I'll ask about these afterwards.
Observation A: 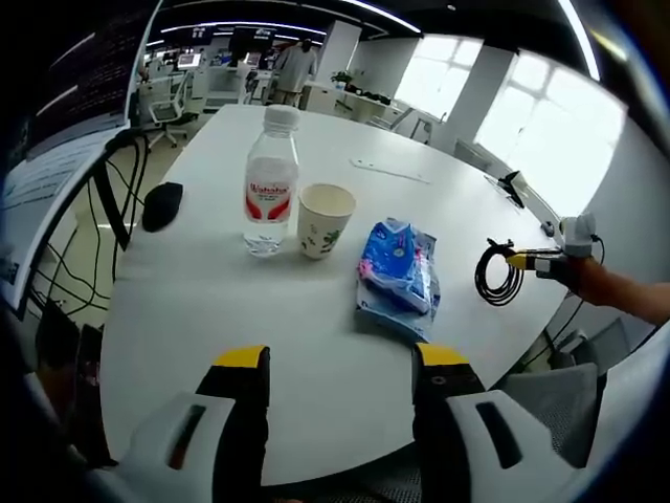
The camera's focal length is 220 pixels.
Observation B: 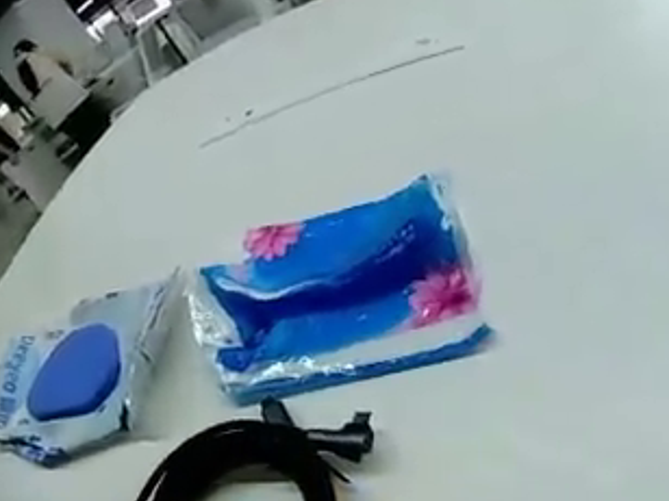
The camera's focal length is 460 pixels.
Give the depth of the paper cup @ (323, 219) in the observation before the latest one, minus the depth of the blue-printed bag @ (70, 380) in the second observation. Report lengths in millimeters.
-45 mm

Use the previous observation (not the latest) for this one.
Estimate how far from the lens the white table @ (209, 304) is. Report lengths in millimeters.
around 206 mm

